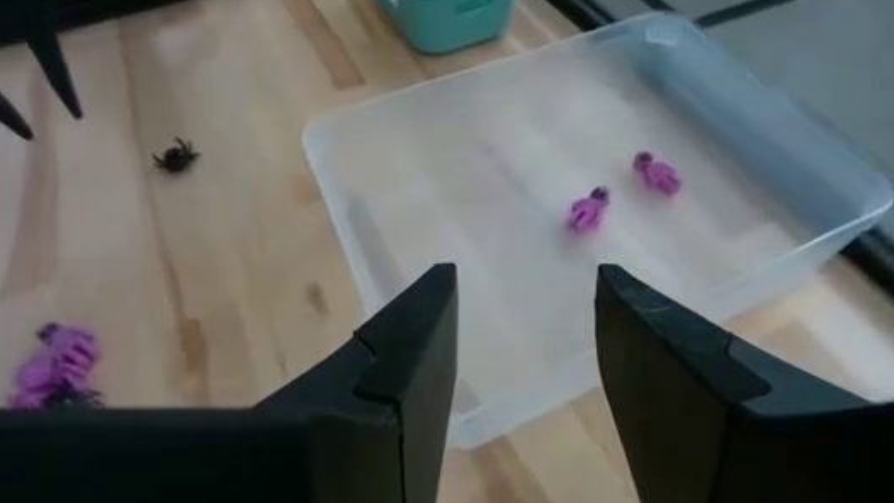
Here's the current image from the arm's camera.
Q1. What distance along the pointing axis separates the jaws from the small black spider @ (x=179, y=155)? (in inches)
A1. 10.5 in

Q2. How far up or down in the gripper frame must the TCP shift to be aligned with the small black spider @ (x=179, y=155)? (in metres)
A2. 0.043 m down

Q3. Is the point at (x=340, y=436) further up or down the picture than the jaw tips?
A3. down

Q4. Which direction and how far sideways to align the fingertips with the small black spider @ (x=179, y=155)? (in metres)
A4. 0.216 m to the left

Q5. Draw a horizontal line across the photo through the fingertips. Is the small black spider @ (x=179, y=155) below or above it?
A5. above

